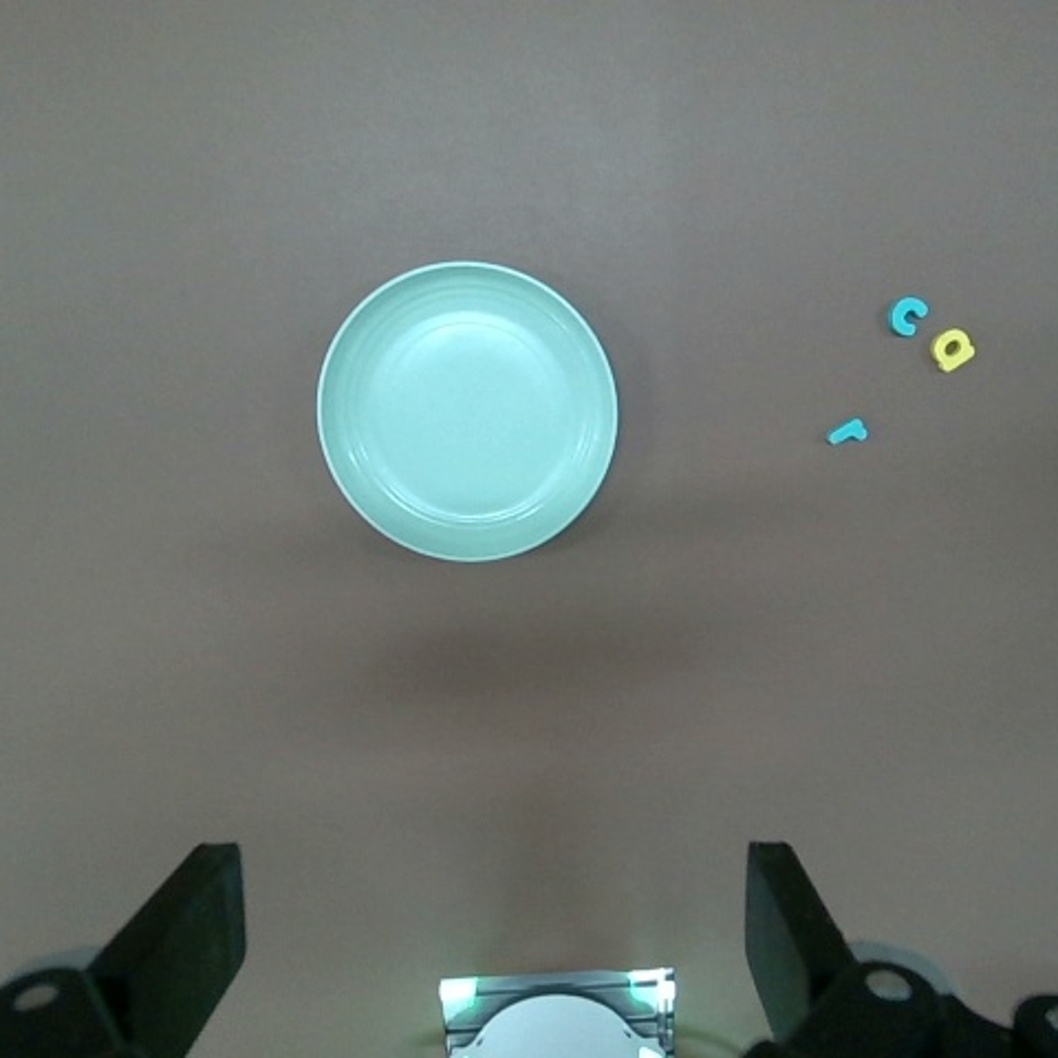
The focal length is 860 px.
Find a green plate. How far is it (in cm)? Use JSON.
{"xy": [468, 397], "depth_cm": 58.3}
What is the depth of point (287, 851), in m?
0.675
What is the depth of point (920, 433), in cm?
60.2
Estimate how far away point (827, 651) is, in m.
0.642
